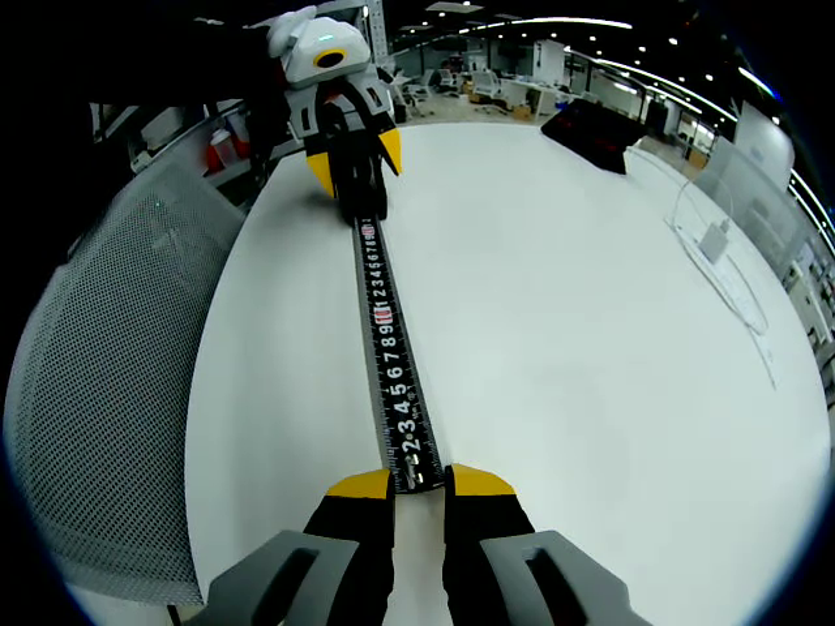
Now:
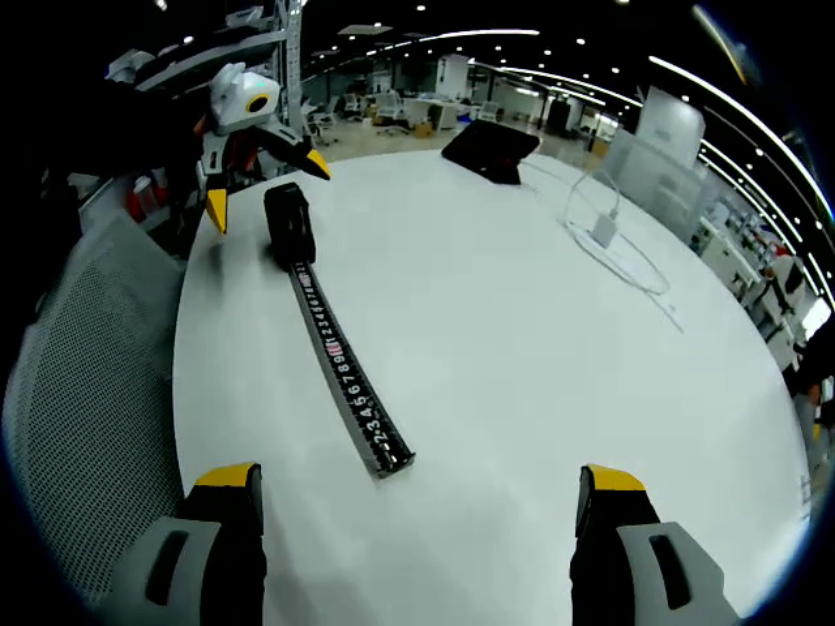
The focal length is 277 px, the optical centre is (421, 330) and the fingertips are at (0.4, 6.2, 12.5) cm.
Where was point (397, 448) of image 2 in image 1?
[429, 465]
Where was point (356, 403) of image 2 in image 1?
[393, 392]
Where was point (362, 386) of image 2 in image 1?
[405, 370]
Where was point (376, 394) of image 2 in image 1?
[420, 384]
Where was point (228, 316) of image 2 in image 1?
[277, 269]
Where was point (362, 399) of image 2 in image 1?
[401, 388]
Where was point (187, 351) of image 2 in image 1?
[226, 302]
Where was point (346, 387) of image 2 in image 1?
[385, 368]
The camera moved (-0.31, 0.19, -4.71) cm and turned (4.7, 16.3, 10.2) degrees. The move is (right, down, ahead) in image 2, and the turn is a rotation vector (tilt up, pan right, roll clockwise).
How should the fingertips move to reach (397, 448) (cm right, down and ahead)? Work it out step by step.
Match in image 1: (429, 465)
Lens distortion: small
Without the rotation = (429, 465) rotated by (-4.7, -16.3, -10.2) degrees = (376, 501)
Parallax in y = 501 − 448 = 53 px
Pixels from centre = 501 − 330 = 171 px
Depth = (focal length × move down − pixels from centre × move ahead) ÷ parallax = (277 × 0.19 − 171 × (-4.71)) ÷ 53 = (52.63 − (-805.41)) ÷ 53 = 858.04 ÷ 53 = 16.2 cm
Right of the camera ≈ -1.5 cm
Down from the camera ≈ 7.4 cm
From the fingertips = (right, down, depth) − fingertips = (-1.5, 7.4, 16.2) − (0.4, 6.2, 12.5) = (-1.9, 1.2, 3.7) cm
Would the fingertips close on that exact spot? no
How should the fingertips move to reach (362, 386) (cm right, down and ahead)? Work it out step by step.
Match in image 1: (405, 370)
Lens distortion: too large to triangulate
Estimated depth ≈ 18.7 cm
Right of the camera ≈ -4.1 cm
Down from the camera ≈ 3.9 cm
From the fingertips = (right, down, depth) − fingertips = (-4.1, 3.9, 18.7) − (0.4, 6.2, 12.5) = (-4.5, -2.3, 6.2) cm
Would the fingertips close on that exact spot? no
